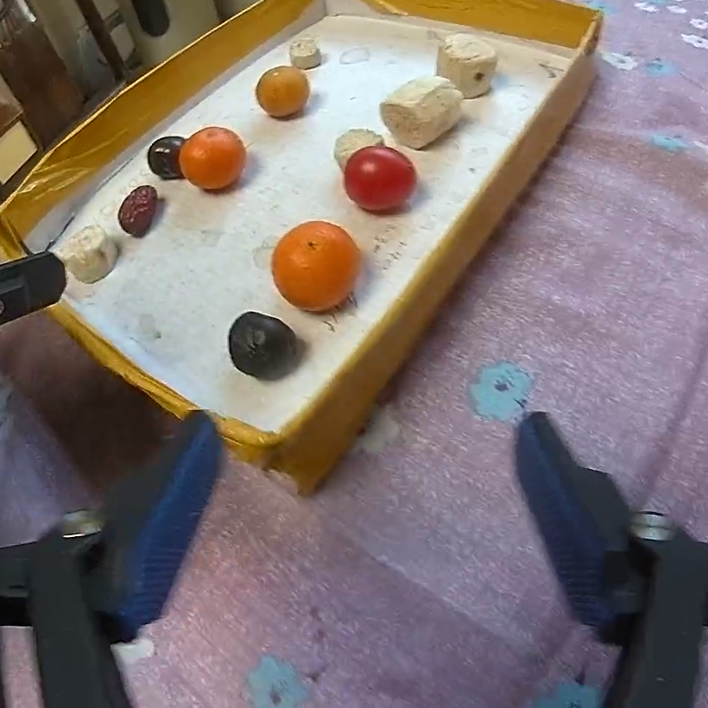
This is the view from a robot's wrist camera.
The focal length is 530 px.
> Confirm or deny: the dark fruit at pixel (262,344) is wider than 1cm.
Yes.
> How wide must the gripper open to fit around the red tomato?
3.3cm.
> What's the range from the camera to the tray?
22.6cm.
